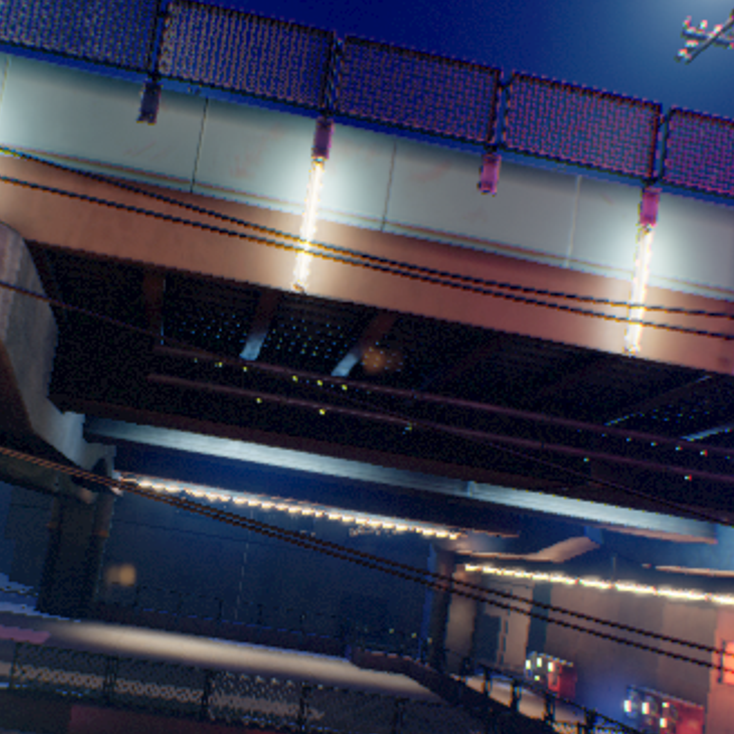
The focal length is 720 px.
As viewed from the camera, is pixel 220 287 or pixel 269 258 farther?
pixel 220 287

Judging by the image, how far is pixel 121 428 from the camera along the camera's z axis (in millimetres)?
17768

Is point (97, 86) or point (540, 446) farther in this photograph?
point (540, 446)

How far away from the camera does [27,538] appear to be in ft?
147

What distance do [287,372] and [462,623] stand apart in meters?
31.6

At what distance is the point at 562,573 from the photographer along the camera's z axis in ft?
101

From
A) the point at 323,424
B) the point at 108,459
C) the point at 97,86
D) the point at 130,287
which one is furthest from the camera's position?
the point at 108,459

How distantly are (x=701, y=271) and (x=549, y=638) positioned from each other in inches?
1276

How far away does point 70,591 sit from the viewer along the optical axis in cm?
3494

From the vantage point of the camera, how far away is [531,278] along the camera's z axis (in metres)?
11.5

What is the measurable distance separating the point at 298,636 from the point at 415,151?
3287cm

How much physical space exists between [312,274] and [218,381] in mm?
3715

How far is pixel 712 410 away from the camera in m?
14.7

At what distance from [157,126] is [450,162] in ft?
14.1

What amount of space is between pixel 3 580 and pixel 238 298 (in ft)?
152

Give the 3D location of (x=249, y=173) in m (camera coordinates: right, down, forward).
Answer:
(-1.76, -2.69, 10.64)

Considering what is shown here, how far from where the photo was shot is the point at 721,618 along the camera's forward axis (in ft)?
98.2

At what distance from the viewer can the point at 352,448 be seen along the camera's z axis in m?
14.1

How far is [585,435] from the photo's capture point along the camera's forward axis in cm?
1515

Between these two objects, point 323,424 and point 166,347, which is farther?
point 323,424

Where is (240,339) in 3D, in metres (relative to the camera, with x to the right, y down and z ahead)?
(-2.39, -0.48, 13.24)

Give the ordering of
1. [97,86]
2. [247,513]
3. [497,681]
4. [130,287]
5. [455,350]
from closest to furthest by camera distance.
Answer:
[97,86] → [130,287] → [455,350] → [497,681] → [247,513]

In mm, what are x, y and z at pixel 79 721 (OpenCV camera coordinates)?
(-7019, 8684, 15565)
